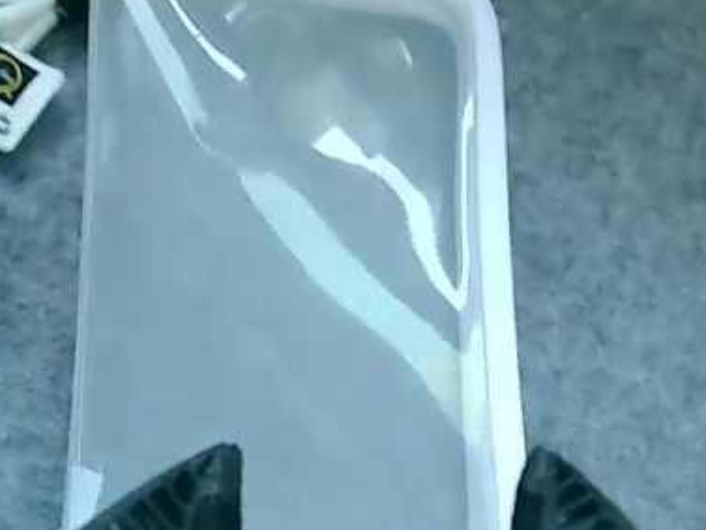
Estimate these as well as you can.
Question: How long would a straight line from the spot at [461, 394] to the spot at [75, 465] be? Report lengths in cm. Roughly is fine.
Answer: 11 cm

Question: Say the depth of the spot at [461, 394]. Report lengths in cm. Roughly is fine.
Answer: 26 cm

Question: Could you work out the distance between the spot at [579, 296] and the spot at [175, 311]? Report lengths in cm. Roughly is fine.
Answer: 13 cm

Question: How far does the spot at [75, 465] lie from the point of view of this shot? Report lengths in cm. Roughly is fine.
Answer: 23 cm

